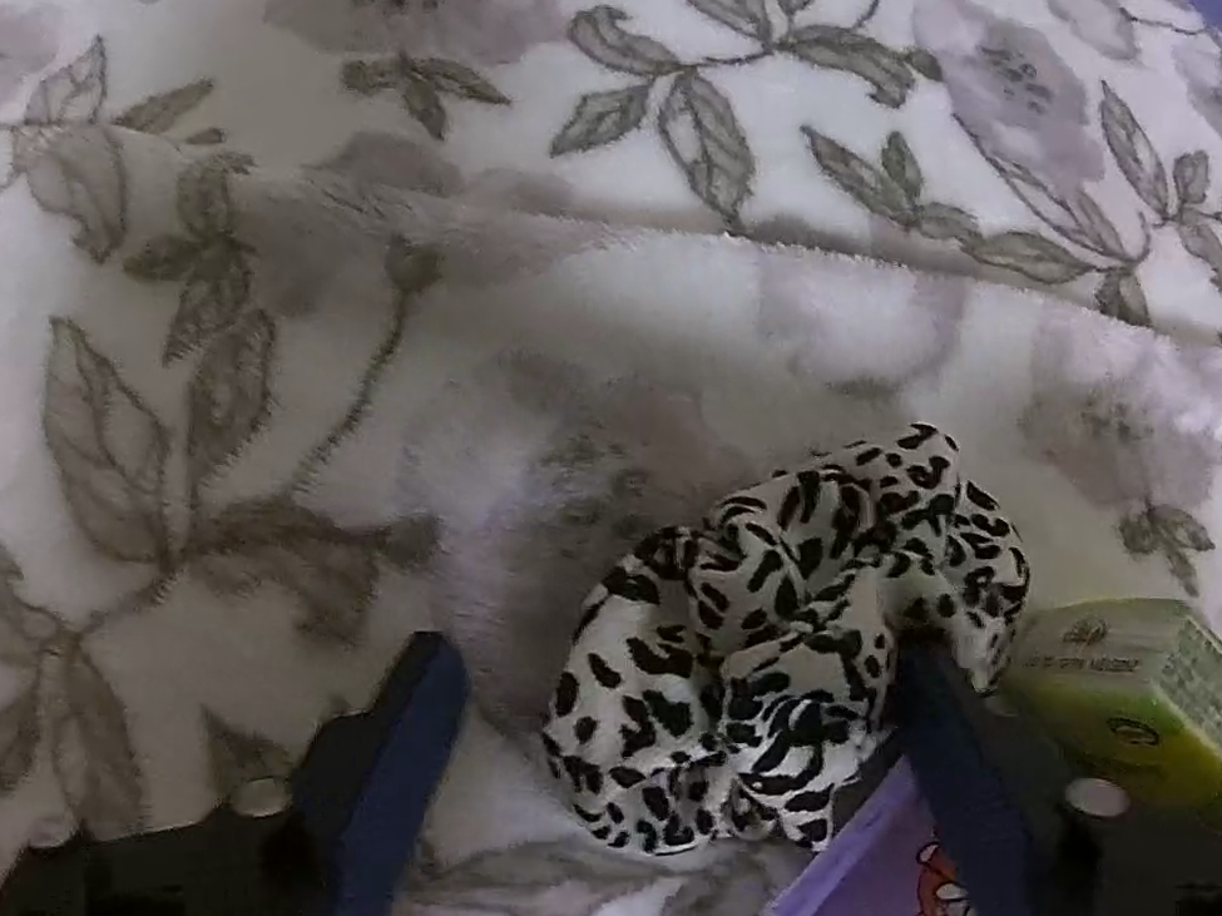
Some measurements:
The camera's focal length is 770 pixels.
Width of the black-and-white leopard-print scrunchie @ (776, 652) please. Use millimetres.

46 mm

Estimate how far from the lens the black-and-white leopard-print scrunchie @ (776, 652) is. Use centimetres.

10.1 cm

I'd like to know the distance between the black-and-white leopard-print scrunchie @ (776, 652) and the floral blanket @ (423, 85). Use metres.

0.137 m

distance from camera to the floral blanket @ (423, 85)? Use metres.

0.150 m

